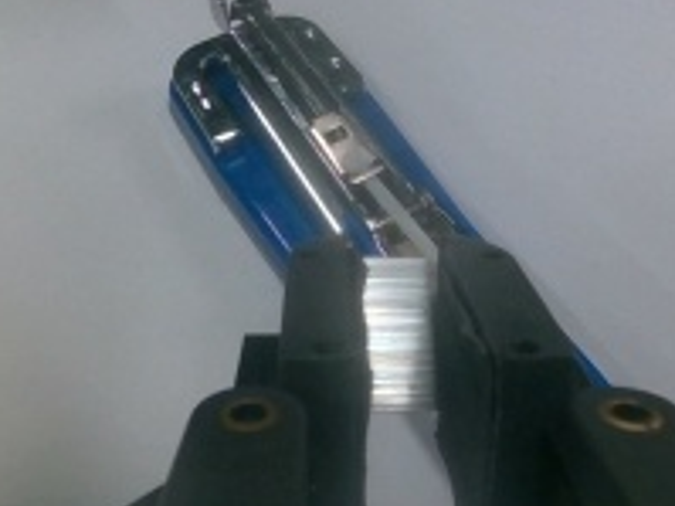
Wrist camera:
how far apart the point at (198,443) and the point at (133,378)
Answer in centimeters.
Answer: 13.5 cm
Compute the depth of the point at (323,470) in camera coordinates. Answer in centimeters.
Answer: 7.8 cm
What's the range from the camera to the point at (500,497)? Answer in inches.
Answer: 3.1 in
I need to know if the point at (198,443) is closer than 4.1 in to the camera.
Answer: yep
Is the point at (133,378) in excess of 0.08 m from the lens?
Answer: yep
